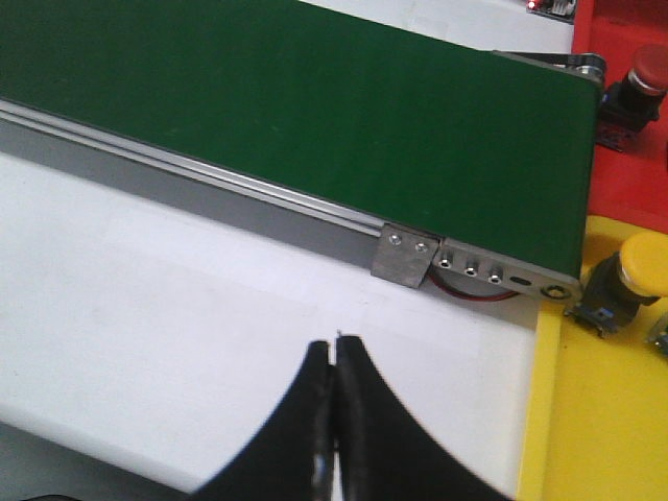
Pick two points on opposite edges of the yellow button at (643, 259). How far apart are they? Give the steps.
Real size ≈ 3.5 cm
Endpoints: (643, 232), (643, 294)
Size in pixels = 294 − 232 = 62 px
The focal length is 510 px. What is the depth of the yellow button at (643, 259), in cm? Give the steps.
Depth = focal length × real size / size in pixels = 510 × 3.5 / 62 = 28.8 cm
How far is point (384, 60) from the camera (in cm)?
34.4
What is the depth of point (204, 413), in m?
0.30
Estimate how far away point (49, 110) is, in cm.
31.1
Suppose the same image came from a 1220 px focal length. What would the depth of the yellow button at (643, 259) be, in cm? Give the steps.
Depth = focal length × real size / size in pixels = 1220 × 3.5 / 62 = 68.9 cm
